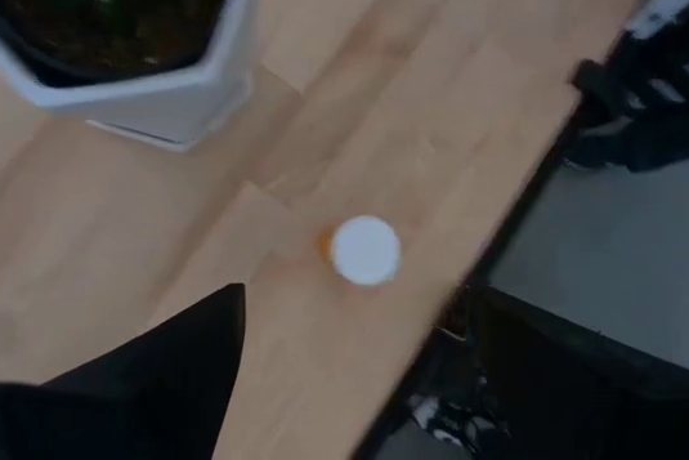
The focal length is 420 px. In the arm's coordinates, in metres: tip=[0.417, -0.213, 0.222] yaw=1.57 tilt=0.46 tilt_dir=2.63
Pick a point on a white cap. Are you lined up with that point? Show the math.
White cap: pixel (366, 249)
Going straight down, the gripper lands at: (271, 269)
Offset right in the picture ≈ 0.055 m
Offset up in the picture ≈ 0.015 m
Picture right, in the arm's axes = (cos(yaw), sin(yaw)) = (cos(1.57), sin(1.57)) = (0.001, 1.000)
Picture up, in the arm's axes = (-sin(yaw), cos(yaw)) = (-1.000, 0.001)
Move = offset right × picture right + offset up × picture up = 0.055 × (0.001, 1.000) + 0.015 × (-1.000, 0.001) = (-0.015, 0.055) m
Target = tip + move = (0.417, -0.213) + (-0.015, 0.055) = (0.402, -0.158) m
Length of the move = √((-0.015)² + 0.055²) = 0.057 m
Lined up (within 0.02 m)? 0.057 ≥ 0.02, so no
